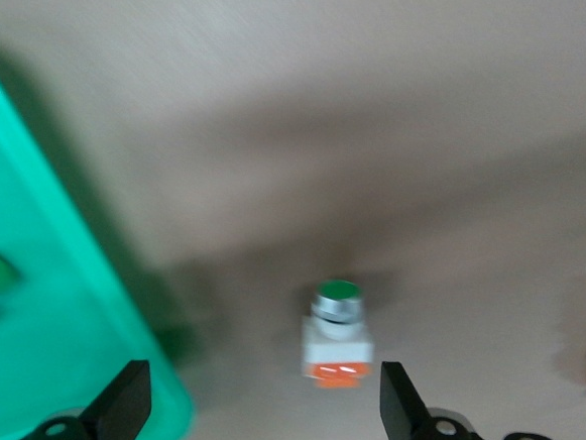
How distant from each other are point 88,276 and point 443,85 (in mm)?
217

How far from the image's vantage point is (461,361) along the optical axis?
0.962 feet

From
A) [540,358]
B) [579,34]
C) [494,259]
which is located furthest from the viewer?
[540,358]

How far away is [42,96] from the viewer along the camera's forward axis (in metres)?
0.20

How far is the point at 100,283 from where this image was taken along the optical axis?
0.21 m

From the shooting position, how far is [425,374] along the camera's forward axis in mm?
295

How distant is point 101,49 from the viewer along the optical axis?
0.638ft

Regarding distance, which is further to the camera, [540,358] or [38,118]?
[540,358]

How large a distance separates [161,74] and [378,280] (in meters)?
0.18

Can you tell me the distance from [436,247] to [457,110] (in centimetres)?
8.7

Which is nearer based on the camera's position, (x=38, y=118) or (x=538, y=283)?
(x=38, y=118)

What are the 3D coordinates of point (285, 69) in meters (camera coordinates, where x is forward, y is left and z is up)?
(0.205, 0.004, 0.079)

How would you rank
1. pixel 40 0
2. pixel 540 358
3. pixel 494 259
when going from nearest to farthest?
pixel 40 0 → pixel 494 259 → pixel 540 358

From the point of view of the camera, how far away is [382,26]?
20.1cm

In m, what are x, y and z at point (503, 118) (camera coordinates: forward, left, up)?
(0.225, -0.121, 0.058)

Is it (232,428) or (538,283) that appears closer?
(538,283)

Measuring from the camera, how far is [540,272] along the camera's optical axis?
268 mm

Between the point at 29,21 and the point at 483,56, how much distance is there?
23.1 centimetres

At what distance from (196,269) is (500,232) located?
0.649 ft

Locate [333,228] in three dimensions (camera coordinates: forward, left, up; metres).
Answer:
(0.244, -0.025, -0.005)

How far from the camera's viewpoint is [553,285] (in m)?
0.27

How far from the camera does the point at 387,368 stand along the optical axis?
0.462 feet

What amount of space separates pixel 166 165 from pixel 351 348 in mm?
153
